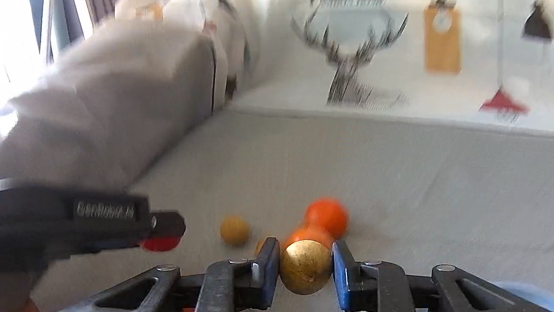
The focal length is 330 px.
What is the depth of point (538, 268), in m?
0.218
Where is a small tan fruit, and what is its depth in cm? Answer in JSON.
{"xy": [235, 230], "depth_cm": 27.6}
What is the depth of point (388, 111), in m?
0.448
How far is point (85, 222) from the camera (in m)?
0.125
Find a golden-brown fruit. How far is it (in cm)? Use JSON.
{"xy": [305, 266], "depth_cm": 12.4}
